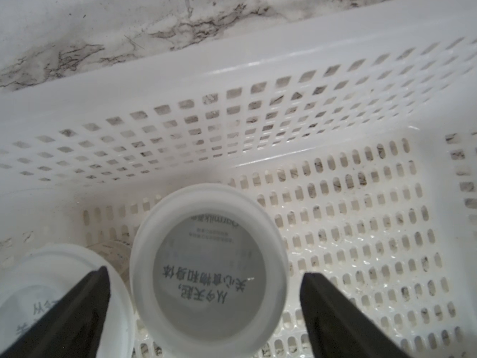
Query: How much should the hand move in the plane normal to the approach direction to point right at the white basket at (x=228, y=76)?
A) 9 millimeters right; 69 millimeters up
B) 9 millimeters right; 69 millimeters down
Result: A
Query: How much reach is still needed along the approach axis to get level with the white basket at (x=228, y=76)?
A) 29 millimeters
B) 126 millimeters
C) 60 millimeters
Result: A
